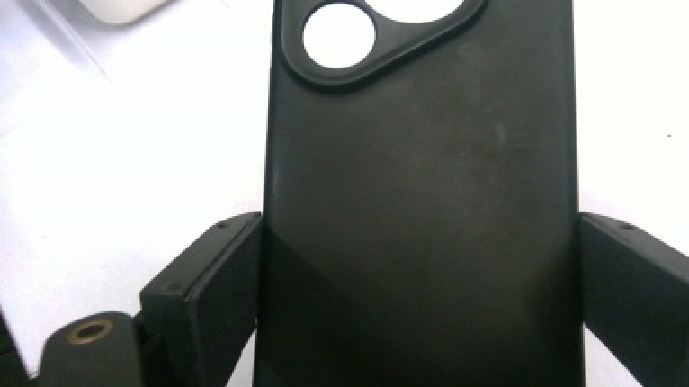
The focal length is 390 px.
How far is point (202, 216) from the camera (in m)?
0.206
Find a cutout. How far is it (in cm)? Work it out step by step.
Position in the image: (340, 31)
Edge pixels: (303, 36), (375, 36)
Apparent size = 375 - 303 = 72 px
Physical size ≈ 1.6 cm
Distance = focal length · physical size / apparent size = 390 · 1.6 / 72 = 8.7 cm
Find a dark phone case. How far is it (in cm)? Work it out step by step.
Position in the image: (420, 337)
Edge pixels: (265, 216), (576, 216)
Apparent size = 576 - 265 = 311 px
Physical size ≈ 6.5 cm
Distance = focal length · physical size / apparent size = 390 · 6.5 / 311 = 8.2 cm
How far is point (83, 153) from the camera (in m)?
0.230
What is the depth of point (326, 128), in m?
0.082
